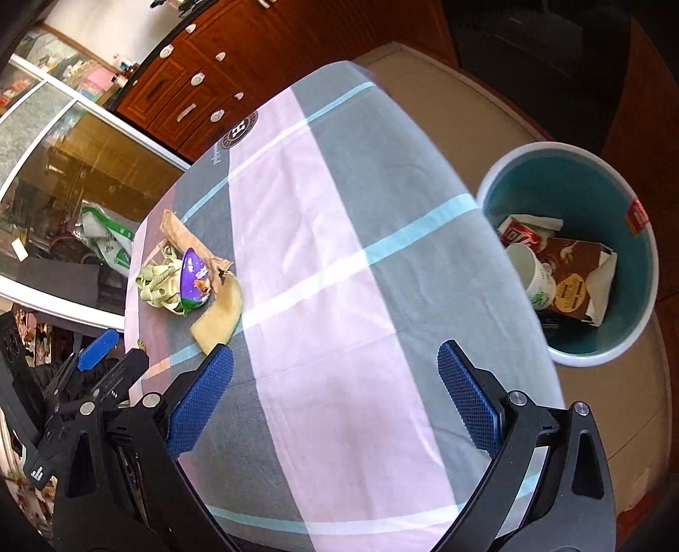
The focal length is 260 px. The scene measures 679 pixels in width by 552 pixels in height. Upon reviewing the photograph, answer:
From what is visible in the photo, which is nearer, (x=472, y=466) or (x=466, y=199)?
(x=472, y=466)

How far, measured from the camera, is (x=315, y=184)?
0.25 metres

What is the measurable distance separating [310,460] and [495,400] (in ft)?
0.55

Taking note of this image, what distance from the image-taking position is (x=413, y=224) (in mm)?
188

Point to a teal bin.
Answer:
(637, 272)

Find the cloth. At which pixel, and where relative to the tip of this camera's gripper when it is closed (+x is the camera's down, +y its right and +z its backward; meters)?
[331, 255], offset (-0.052, -0.005, -0.084)

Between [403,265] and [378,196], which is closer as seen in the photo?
[403,265]

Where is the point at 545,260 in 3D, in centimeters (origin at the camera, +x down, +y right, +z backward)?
(-1.9, 29.4, -28.0)

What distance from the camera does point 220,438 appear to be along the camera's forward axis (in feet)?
0.70

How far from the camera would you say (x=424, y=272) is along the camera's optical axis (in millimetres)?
175

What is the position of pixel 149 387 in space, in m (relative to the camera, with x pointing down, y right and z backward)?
(0.178, -0.293, -0.304)

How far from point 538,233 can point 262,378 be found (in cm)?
39.1

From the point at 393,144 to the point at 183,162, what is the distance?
1336 millimetres

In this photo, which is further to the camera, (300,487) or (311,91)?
(311,91)

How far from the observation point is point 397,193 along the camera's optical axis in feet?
0.66

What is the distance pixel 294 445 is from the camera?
0.591 ft

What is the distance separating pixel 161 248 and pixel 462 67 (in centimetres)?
106.8

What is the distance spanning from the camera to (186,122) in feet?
3.15

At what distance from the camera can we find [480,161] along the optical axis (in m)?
0.66
